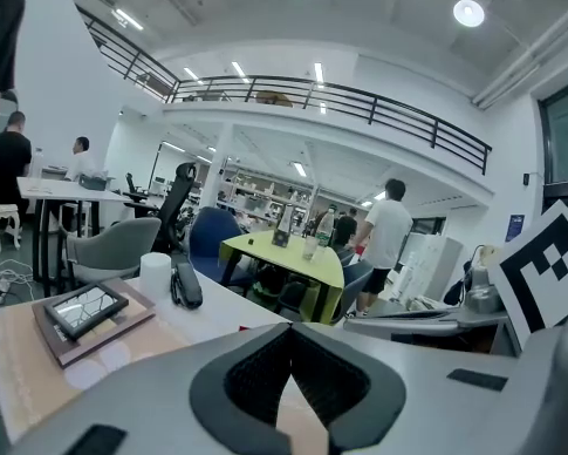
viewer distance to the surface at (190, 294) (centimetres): 41
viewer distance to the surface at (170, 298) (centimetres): 41
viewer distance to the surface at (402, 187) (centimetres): 163
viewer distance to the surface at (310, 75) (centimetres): 315
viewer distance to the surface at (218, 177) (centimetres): 342
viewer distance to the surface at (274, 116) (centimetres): 304
